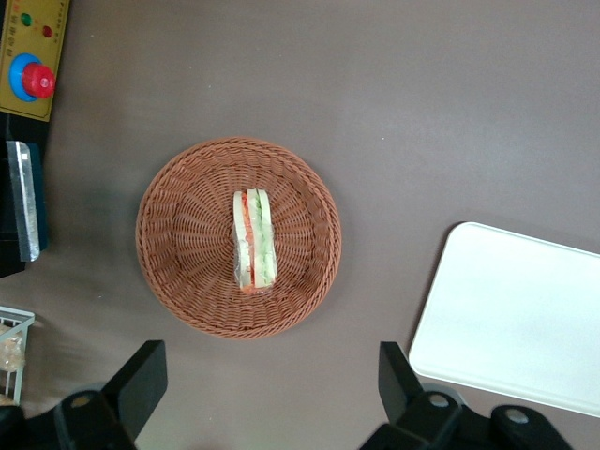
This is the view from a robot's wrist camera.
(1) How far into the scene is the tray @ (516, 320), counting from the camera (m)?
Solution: 0.588 m
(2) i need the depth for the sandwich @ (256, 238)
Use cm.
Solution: 48.6 cm
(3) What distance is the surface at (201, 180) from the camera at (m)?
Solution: 0.547 m
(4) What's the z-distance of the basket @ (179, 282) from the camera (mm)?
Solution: 561 mm
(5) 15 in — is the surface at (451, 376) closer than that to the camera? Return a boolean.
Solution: false
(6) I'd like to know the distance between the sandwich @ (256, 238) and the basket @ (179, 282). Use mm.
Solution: 165 mm
